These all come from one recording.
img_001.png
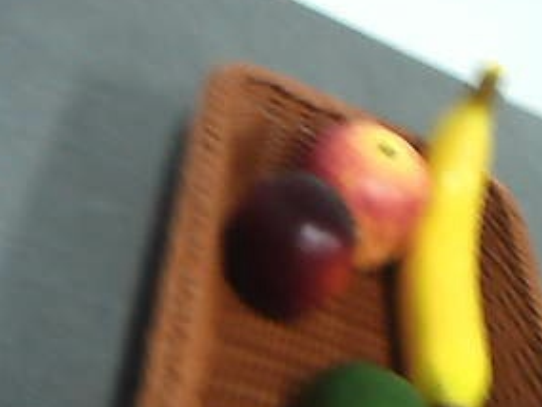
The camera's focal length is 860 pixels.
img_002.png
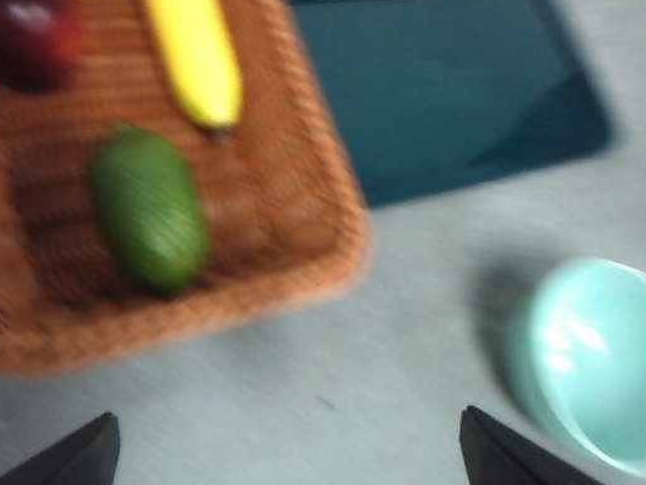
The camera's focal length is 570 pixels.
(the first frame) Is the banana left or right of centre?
Right
